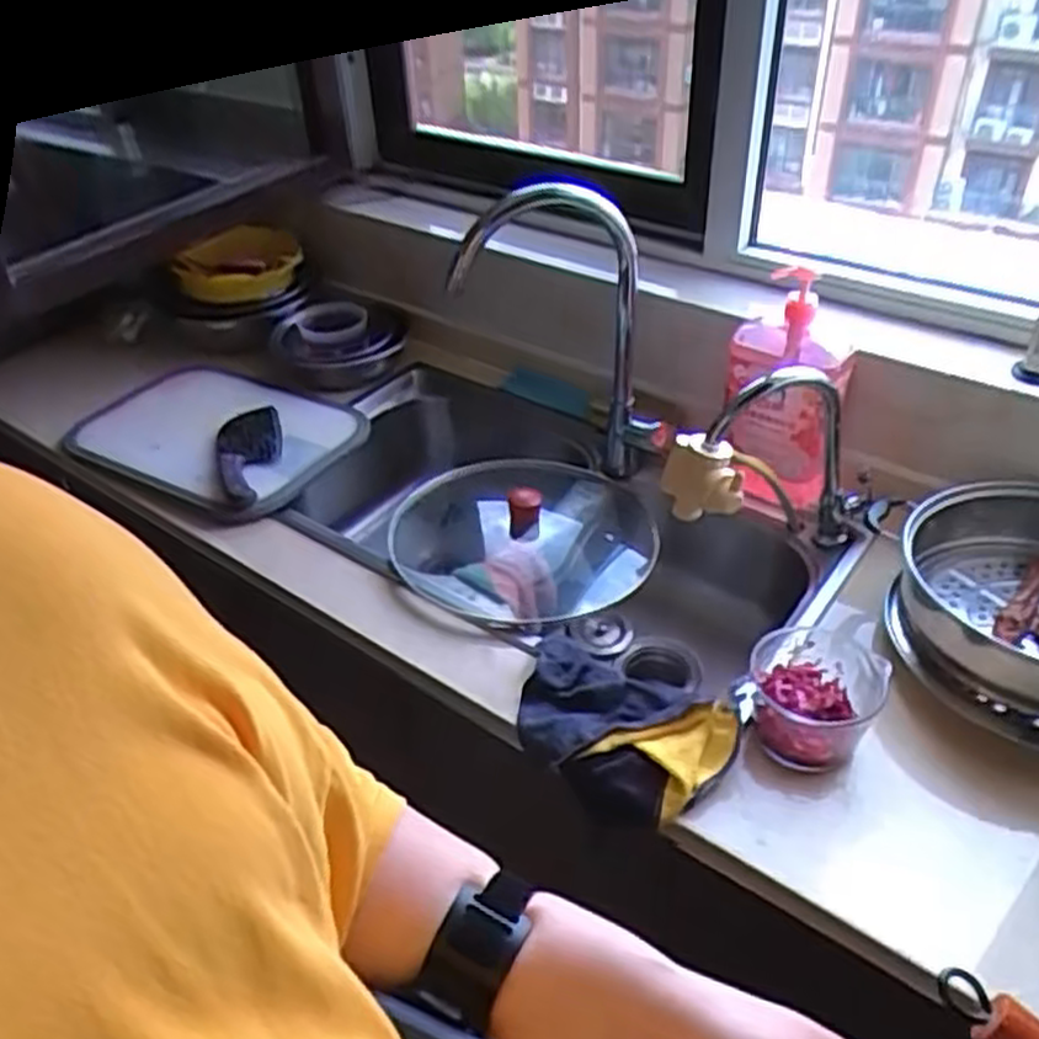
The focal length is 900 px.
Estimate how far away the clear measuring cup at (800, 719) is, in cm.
83.1
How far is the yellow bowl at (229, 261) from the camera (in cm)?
139.6
